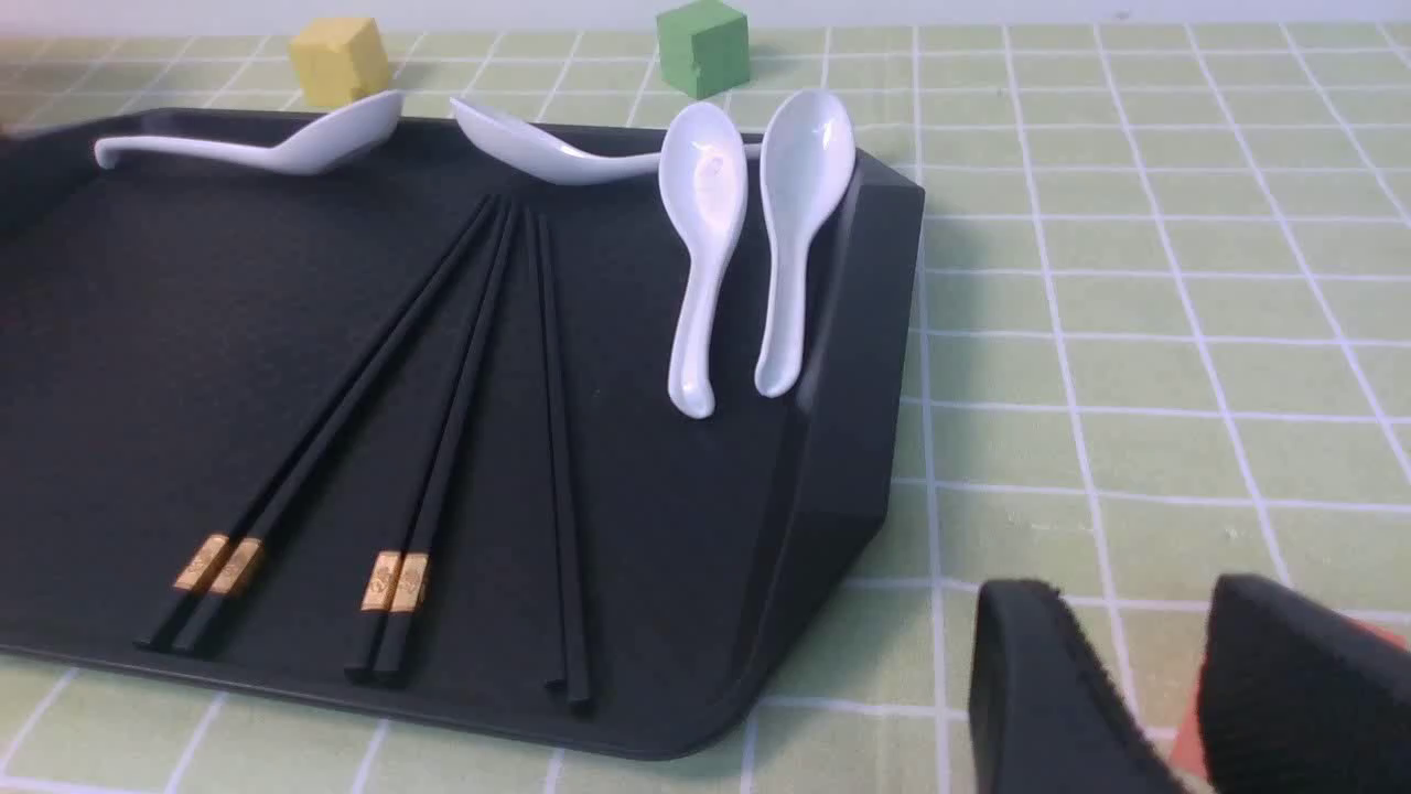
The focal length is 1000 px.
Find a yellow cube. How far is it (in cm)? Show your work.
Pixel: (335, 51)
Endpoints: (295, 73), (382, 44)
Span in the image = √((382 − 295)² + (73 − 44)²) = 92 px
Real span ≈ 4.8 cm
Distance = focal length × real span / span in the image = 1000 × 4.8 / 92 = 52.2 cm
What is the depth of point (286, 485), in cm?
33.0
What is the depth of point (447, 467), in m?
0.33
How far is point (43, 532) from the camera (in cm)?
32.3
